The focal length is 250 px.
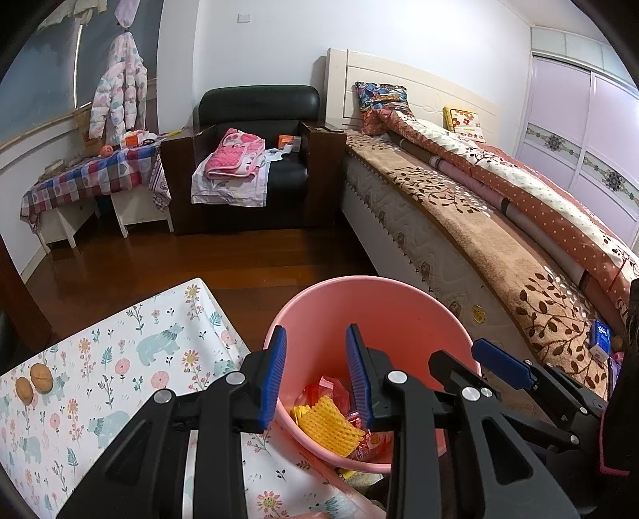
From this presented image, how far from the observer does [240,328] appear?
837 millimetres

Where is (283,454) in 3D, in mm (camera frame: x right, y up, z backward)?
(-28, -153, -162)

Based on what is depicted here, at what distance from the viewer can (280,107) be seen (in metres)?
1.304

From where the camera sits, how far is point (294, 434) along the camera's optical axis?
0.504ft

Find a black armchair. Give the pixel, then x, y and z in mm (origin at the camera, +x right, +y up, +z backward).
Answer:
(259, 159), at (-278, 536, -1082)

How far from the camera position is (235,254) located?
1141 mm

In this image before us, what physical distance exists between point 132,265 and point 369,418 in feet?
4.529

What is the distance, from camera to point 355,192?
3.666 ft

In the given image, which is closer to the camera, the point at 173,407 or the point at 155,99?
the point at 173,407

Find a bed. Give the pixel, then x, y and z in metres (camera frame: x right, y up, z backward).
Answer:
[479,223], at (0.412, 0.120, -0.520)

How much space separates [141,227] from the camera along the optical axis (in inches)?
50.02

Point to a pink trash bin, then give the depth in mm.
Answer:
(371, 303), 311 mm

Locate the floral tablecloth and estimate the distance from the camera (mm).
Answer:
(120, 359), 205 mm

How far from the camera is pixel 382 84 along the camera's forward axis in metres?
1.288

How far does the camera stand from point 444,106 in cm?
145.6

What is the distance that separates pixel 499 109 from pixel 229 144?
2402 millimetres

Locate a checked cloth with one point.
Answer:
[91,176]

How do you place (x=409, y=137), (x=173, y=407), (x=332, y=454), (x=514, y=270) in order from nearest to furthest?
(x=173, y=407), (x=332, y=454), (x=514, y=270), (x=409, y=137)

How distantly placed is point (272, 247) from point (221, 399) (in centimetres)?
115.4

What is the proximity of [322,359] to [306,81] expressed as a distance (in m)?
1.804

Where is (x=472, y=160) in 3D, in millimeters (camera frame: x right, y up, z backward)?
(545, 388, -675)

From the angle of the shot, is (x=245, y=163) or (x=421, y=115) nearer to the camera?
(x=245, y=163)
